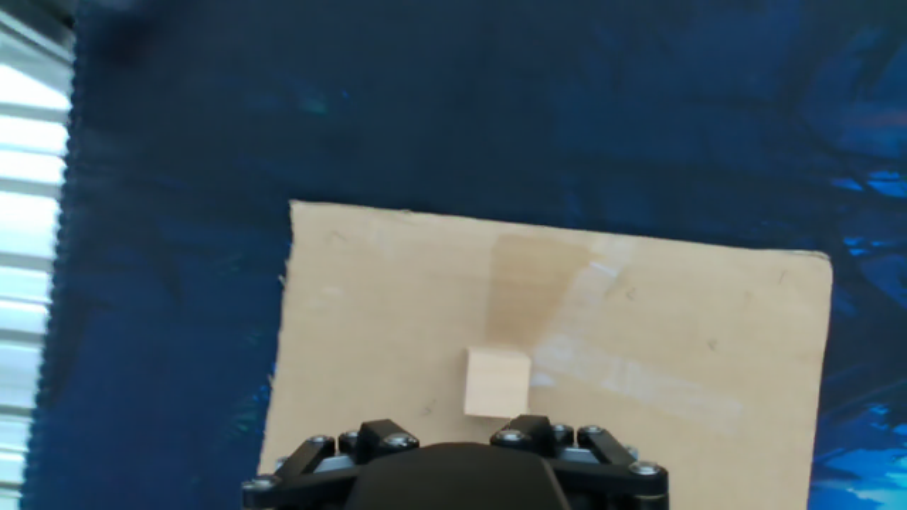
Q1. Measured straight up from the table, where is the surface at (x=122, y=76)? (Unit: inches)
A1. 0.0

